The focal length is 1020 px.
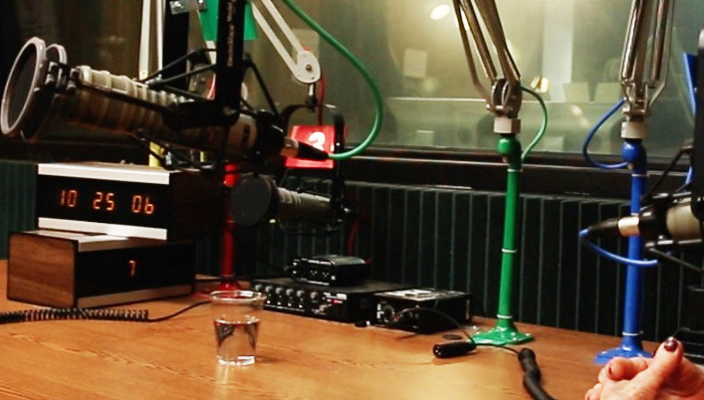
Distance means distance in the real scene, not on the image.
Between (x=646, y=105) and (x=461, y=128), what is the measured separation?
85cm

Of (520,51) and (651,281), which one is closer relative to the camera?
(651,281)

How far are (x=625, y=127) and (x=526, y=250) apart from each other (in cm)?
54

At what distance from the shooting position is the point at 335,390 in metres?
1.35

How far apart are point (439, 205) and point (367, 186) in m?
0.20

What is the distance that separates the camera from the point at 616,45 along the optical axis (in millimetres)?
2141

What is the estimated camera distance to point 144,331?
1756 mm

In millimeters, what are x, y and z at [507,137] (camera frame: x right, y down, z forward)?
(271, -109, 1773)

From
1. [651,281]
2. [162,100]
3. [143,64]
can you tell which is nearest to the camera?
[162,100]

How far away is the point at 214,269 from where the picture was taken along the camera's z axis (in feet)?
8.38

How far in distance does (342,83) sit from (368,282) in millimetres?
758

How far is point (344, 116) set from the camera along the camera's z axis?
2580 millimetres

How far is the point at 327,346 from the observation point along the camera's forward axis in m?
1.63

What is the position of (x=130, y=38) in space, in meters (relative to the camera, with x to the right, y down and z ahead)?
(-0.66, -0.49, 3.26)

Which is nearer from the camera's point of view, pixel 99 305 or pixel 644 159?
pixel 644 159

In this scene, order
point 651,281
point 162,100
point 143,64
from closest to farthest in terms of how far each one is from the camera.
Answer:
point 162,100 → point 651,281 → point 143,64

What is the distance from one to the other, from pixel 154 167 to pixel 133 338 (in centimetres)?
56

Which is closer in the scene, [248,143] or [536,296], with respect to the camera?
[248,143]

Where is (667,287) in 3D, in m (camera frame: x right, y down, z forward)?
(0.59, 0.16, 1.85)

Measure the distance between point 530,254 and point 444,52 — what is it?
0.61m

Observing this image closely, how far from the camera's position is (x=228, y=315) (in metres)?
1.81

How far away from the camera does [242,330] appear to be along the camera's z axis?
4.95 ft

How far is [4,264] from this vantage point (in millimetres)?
2633
